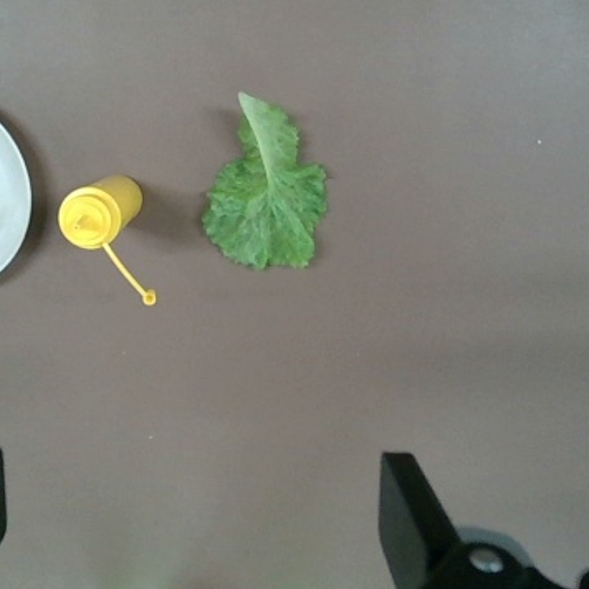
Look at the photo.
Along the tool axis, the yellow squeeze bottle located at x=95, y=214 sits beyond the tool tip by 0.32 m.
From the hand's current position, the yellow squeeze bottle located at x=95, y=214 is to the left.
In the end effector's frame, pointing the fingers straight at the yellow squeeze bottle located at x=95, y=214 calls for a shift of 0.09 m to the left and 0.04 m up.
